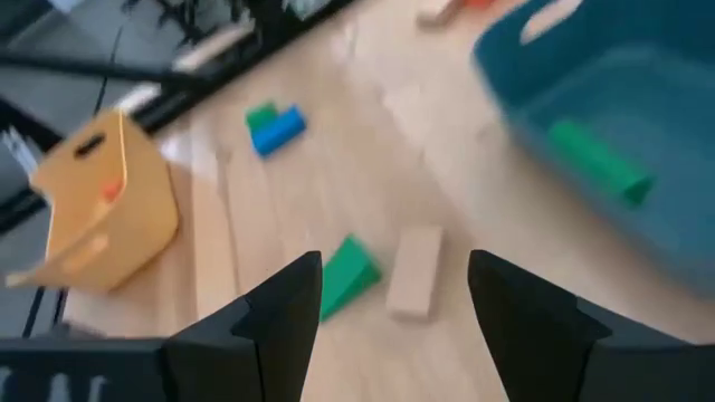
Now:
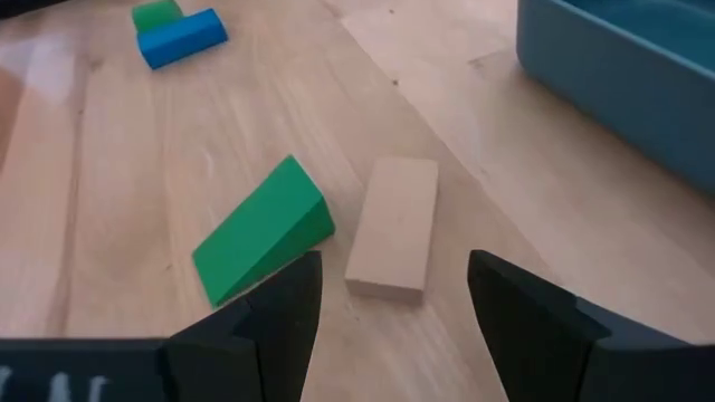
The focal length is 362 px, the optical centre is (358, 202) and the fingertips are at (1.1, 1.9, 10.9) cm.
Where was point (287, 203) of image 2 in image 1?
[350, 266]
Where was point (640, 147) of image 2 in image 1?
[588, 208]
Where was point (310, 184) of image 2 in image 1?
[361, 254]
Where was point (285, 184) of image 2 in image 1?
[348, 254]
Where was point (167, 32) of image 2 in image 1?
[269, 131]
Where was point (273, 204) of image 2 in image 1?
[342, 266]
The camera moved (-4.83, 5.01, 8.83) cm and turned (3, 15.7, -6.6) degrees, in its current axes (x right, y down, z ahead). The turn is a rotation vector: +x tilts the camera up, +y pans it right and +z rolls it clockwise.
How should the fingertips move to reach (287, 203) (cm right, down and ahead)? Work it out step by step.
In image 1: (350, 266)
Lens distortion: small
Without the rotation = (350, 266) rotated by (-3, -15.7, 6.6) degrees = (238, 282)
Shift in y = 282 - 203 = 79 px
Pixels from centre = 282 - 202 = 80 px
Depth = (focal length * move down - pixels from centre * move ahead) / shift = (362 * 5.01 - 80 * 8.83) / 79 = (1813.62 - 706.4) / 79 = 1107.22 / 79 = 14.0 cm
Right of the camera = (x - centre x) * depth / focal length = (287 - 358) * 14.0 / 362 = -2.7 cm
Down from the camera = (y - centre y) * depth / focal length = (203 - 202) * 14.0 / 362 = 0.0 cm
From the fingertips = (right, down, depth) - fingertips = (-2.7, 0.0, 14.0) - (1.1, 1.9, 10.9) = (-3.8, -1.9, 3.1) cm
If I closed now, would that point be between the fingertips? no
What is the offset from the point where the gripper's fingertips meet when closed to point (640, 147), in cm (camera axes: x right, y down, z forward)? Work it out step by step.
In image 1: (588, 208)
Lens distortion: small
Without the rotation = (588, 208) rotated by (-3, -15.7, 6.6) degrees = (465, 243)
Shift in x = 465 - 640 = -175 px
Pixels from centre = 465 - 358 = 107 px
Depth = (focal length * move right - pixels from centre * move ahead) / shift = (362 * (-4.83) - 107 * 8.83) / (-175) = (-1748.46 - 944.81) / (-175) = -2693.27 / (-175) = 15.4 cm
Right of the camera ≈ 12.2 cm
Down from the camera ≈ -2.3 cm
From the fingertips = (right, down, depth) - fingertips = (12.2, -2.3, 15.4) - (1.1, 1.9, 10.9) = (11.1, -4.2, 4.5) cm
If I closed now, would that point be between the fingertips? no
